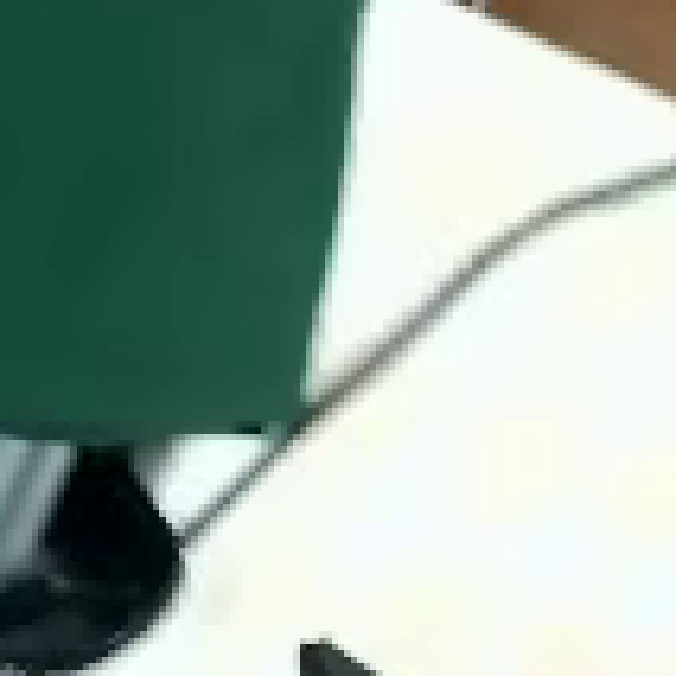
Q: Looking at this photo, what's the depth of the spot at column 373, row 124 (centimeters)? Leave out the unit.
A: 46
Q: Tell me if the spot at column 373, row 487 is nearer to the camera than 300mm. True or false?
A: false
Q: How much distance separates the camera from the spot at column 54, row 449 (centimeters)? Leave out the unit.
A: 43
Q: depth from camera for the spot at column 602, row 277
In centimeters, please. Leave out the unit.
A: 53
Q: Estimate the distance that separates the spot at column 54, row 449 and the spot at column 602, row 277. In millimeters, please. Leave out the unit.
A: 209
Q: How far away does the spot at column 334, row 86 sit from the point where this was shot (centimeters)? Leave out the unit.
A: 44
